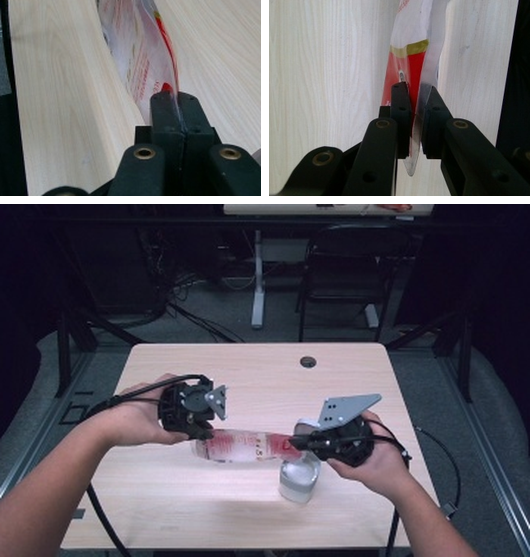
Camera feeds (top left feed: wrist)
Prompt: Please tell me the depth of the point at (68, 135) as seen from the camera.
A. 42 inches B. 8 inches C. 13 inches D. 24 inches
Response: C

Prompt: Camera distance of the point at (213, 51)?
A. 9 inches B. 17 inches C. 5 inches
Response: B

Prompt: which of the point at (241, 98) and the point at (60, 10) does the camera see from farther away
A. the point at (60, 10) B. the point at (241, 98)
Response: A

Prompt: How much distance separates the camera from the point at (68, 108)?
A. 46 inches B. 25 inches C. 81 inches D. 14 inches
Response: D

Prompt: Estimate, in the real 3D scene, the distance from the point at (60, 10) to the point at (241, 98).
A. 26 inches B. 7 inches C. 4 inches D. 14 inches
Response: D

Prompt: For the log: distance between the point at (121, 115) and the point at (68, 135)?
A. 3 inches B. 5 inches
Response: A

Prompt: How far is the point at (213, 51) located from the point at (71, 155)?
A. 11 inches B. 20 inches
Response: A

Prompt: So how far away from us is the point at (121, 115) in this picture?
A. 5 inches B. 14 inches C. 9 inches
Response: B

